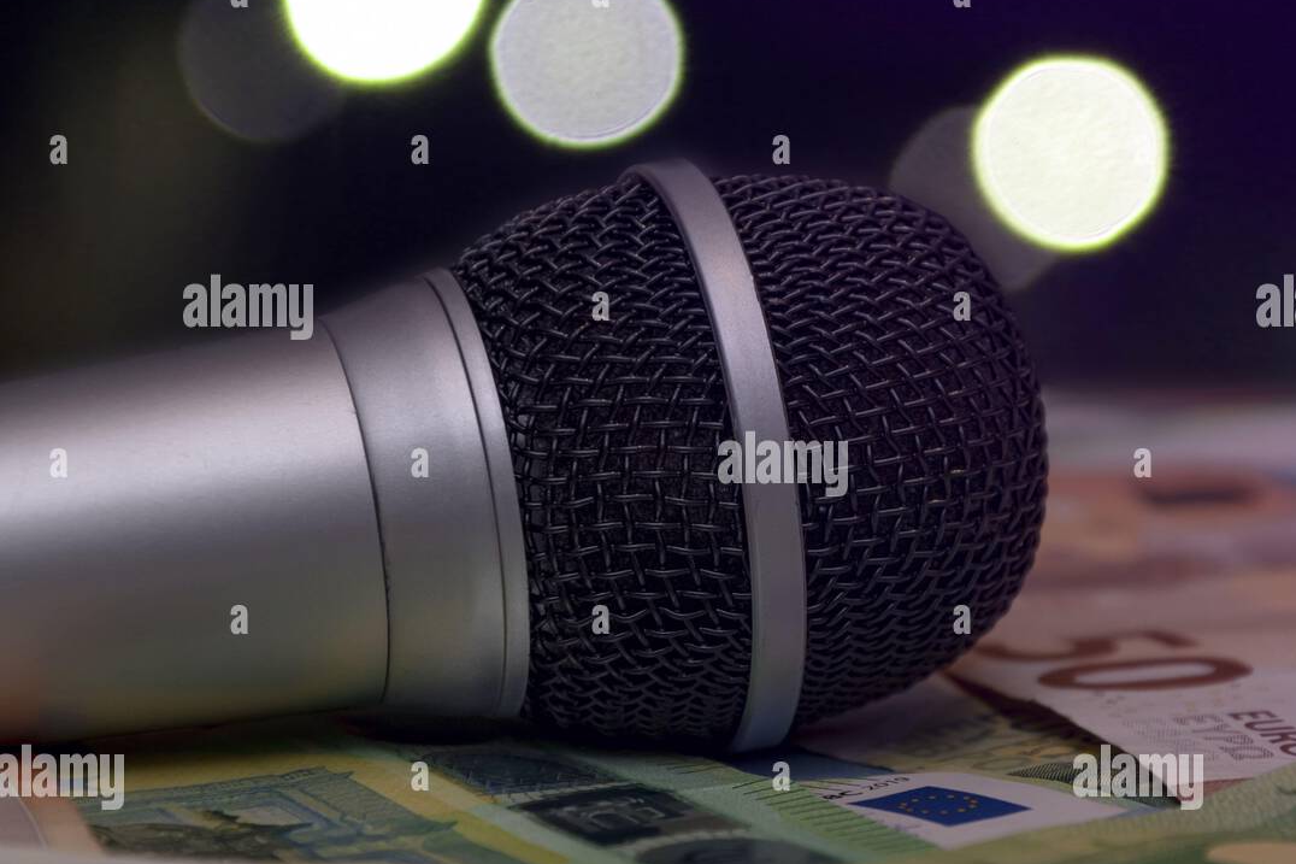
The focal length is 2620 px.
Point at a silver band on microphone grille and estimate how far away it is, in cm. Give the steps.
Pixel: (757, 419)
Opposite edges: (700, 170), (784, 735)
Size in pixels = sqrt((784 - 700)^2 + (735 - 170)^2) = 571 px
Actual size ≈ 5.0 cm
Depth = focal length * actual size / size in pixels = 2620 * 5.0 / 571 = 22.9 cm
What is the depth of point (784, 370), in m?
0.230
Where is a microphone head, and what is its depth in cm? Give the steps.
Pixel: (669, 422)
Opposite edges: (514, 450), (1040, 450)
Size in pixels = 1040 - 514 = 526 px
Actual size ≈ 4.7 cm
Depth = focal length * actual size / size in pixels = 2620 * 4.7 / 526 = 23.4 cm
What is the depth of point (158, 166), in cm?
33.3
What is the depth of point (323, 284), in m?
0.335
